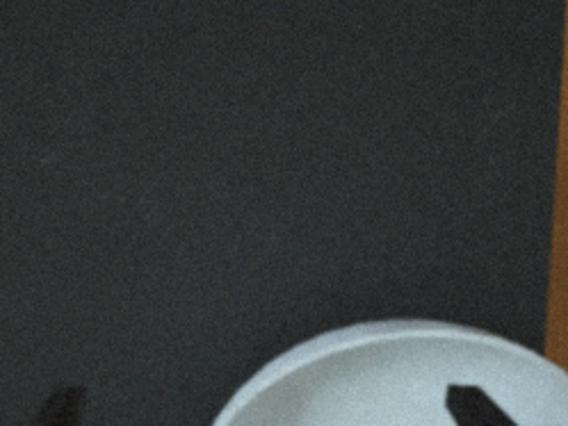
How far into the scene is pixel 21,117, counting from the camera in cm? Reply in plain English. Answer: I'd estimate 19.0 cm.
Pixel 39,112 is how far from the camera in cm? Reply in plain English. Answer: I'd say 19.0 cm.
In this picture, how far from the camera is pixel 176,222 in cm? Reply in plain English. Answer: Depth: 21.4 cm.
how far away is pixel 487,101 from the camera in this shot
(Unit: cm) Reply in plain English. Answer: Estimated at 21.3 cm.
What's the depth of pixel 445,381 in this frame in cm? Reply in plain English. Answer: Approximately 25.4 cm.
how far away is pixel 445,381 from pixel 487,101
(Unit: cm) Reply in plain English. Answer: 13.5 cm
